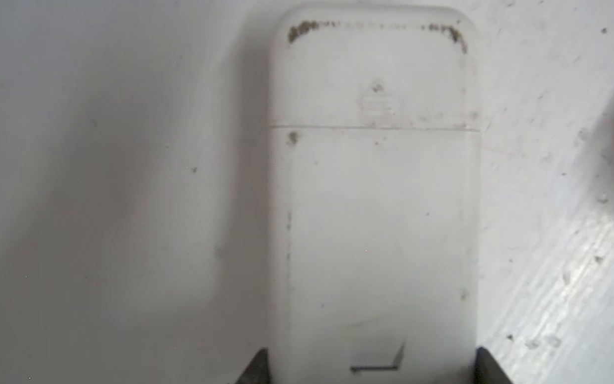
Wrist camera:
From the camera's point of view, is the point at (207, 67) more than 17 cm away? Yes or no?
No.
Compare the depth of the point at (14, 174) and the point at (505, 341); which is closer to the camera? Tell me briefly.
The closer one is the point at (505, 341).
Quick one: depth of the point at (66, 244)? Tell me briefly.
14.8 cm, roughly.
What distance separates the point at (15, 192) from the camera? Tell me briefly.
I'd estimate 15.2 cm.
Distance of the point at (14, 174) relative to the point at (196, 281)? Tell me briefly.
8.0 cm
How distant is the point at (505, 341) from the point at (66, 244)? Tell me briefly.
It's about 16.5 cm.
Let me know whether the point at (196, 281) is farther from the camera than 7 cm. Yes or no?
Yes.
